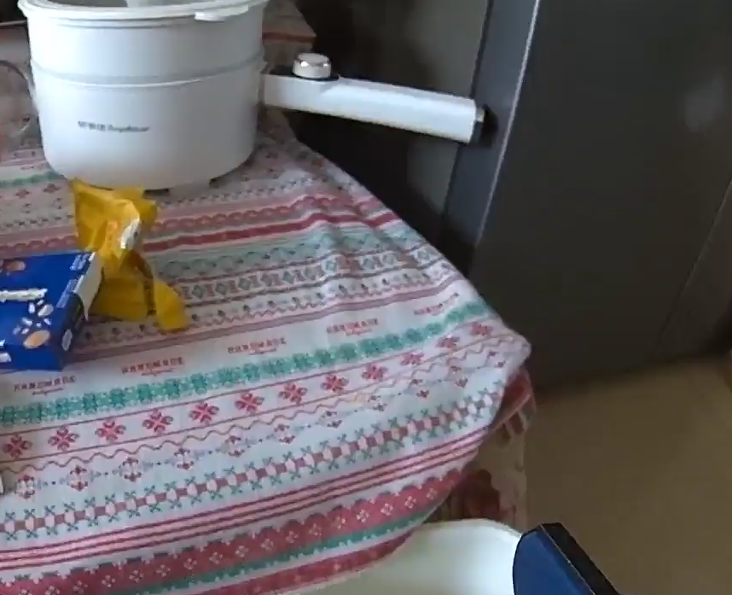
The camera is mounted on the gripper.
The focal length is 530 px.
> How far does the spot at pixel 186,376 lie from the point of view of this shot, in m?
Roughly 0.349 meters.
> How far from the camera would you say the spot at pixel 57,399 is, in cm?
Maybe 31.2 centimeters.
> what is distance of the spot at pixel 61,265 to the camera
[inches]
Roughly 13.6 inches.
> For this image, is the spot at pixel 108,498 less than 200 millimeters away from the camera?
no
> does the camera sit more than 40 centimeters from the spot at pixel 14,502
no
